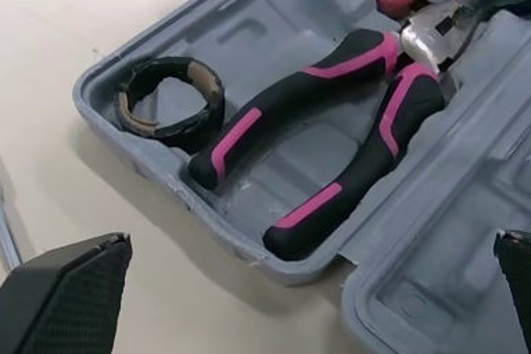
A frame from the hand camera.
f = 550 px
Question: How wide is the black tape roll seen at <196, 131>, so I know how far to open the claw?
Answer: 4.4 cm

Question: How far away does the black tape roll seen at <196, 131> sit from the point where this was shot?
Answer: 20.7 cm

